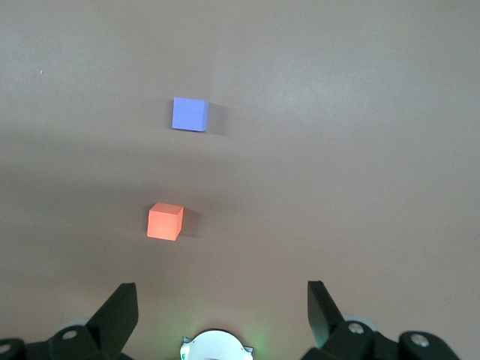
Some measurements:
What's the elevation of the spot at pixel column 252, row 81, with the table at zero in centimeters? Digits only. 0.0
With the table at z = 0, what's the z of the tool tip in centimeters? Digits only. 49.0
